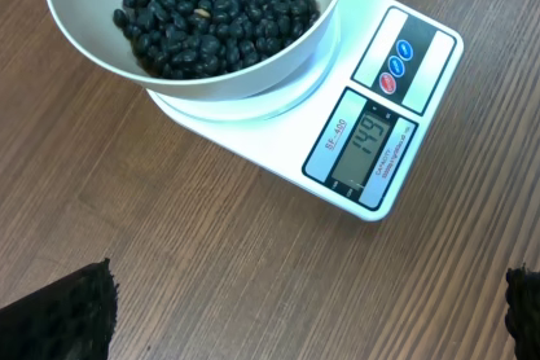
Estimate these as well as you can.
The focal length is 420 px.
- left/right shift for the scale at (x=293, y=134) (centimeters; count left as positive): 1.8
- axial distance tip to the scale at (x=293, y=134) (centimeters): 18.0
